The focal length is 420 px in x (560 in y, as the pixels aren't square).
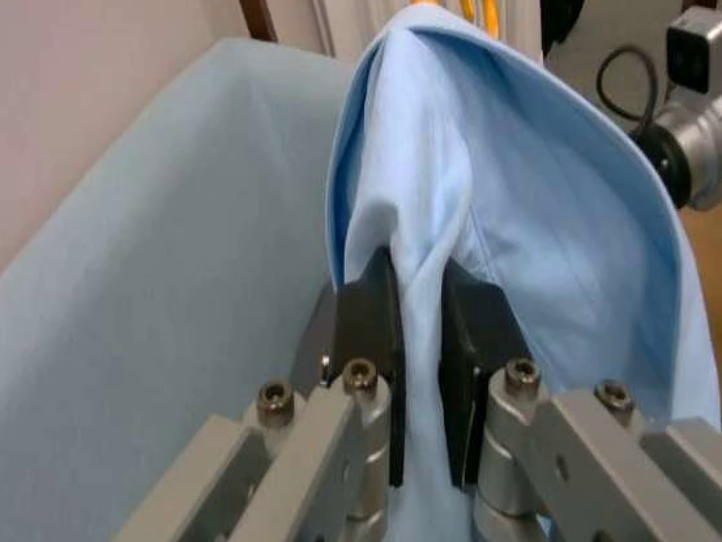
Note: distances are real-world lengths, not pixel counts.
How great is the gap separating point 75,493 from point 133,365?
111 millimetres

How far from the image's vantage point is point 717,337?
2.570ft

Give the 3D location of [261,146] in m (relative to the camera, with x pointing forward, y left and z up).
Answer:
(0.710, 0.164, 0.154)

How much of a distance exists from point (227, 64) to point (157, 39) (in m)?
0.11

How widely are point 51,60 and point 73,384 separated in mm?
302

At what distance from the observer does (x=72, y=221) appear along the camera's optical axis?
0.47 meters

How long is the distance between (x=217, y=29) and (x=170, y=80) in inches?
6.20

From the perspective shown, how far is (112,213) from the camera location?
0.49 meters

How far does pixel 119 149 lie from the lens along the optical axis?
0.55 m

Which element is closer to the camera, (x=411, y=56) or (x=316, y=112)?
(x=411, y=56)

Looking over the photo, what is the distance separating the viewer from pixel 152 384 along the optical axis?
0.51 m

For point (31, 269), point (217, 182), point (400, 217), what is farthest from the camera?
point (217, 182)

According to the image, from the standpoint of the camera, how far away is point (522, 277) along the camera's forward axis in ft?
0.50

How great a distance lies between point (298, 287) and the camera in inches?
31.56

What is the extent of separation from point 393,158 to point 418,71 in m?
0.03

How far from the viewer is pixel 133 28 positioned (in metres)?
0.63

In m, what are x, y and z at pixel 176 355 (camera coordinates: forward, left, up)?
(0.543, 0.235, -0.082)

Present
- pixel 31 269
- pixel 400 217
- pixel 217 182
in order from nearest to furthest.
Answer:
pixel 400 217
pixel 31 269
pixel 217 182

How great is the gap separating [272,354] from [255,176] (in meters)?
0.23

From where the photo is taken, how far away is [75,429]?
0.42 m

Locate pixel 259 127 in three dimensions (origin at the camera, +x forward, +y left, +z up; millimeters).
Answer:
(704, 167, 177)

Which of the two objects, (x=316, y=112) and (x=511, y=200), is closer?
(x=511, y=200)
